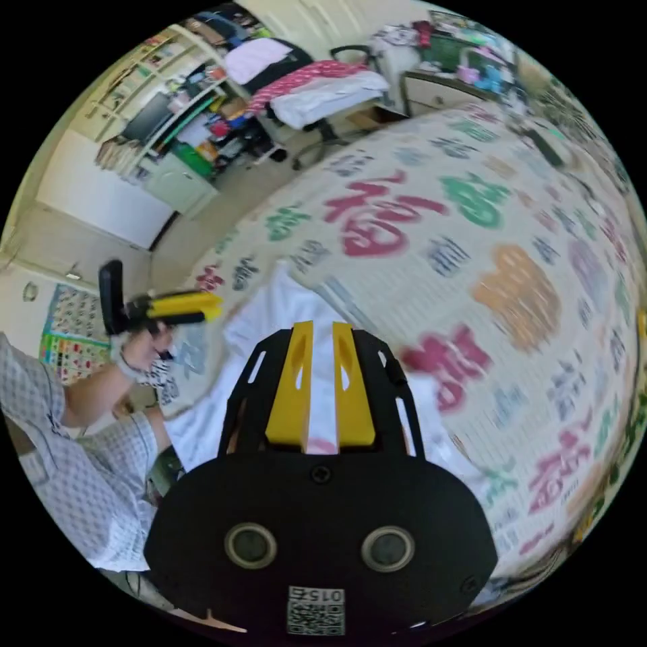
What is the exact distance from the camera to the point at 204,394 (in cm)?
31.4

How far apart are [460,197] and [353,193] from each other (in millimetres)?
179

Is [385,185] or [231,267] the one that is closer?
[385,185]

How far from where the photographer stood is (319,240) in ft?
0.918

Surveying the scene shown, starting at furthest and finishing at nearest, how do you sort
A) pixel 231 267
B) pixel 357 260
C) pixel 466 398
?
pixel 231 267 → pixel 357 260 → pixel 466 398

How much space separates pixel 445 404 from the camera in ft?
0.602

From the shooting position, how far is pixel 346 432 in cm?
6.0

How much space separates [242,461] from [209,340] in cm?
34.8

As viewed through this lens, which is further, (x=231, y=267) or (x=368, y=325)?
(x=231, y=267)

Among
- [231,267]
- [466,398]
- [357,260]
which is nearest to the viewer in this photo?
[466,398]

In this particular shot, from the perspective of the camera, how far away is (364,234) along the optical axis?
254mm

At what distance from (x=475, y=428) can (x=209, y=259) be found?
579 mm

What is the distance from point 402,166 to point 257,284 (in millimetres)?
338

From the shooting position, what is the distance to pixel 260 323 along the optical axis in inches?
11.39

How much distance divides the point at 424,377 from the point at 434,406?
0.036m

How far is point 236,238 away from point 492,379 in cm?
50.9

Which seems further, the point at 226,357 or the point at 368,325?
the point at 226,357

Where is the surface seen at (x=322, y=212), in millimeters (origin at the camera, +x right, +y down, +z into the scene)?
(-6, -198, 290)

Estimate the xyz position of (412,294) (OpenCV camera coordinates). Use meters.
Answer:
(0.107, -0.042, 0.218)

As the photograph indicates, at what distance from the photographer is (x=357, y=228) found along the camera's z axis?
26.1 centimetres

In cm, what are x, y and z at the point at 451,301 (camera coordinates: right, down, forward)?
(15.3, -3.3, 19.9)

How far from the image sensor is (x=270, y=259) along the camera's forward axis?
30.8 centimetres

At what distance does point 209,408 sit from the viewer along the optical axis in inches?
11.98
